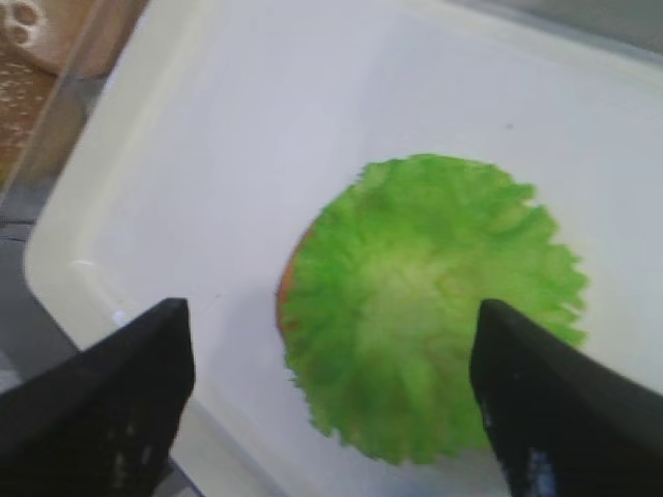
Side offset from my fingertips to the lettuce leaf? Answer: 3.7 centimeters right
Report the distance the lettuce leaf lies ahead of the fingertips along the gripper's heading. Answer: 6.1 centimeters
